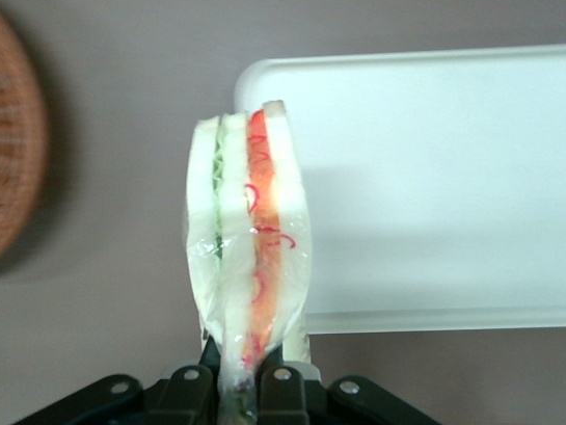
1. How much distance separates the camera from the sandwich at (248, 230)? Answer in a sentence.
The depth is 14.5 cm.
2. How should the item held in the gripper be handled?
Gently, without squeezing or crushing it.
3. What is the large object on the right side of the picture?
It is an empty white tray with rounded corners.
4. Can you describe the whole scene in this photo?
A black gripper holds a sandwich in clear plastic wrapping above a plain grey surface. To the right is an empty white tray with rounded corners, and part of a round brown woven-looking item shows at the left edge.
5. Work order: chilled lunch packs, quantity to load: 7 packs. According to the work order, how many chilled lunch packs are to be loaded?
7 packs
